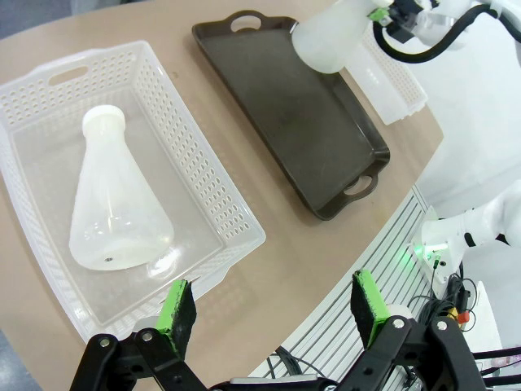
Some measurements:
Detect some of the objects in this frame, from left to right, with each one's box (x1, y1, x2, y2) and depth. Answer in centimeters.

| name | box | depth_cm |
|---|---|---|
| white plastic basket | [0, 42, 265, 340] | 28.3 |
| dark brown tray | [192, 11, 390, 220] | 52.0 |
| white plastic basket | [346, 24, 427, 125] | 59.5 |

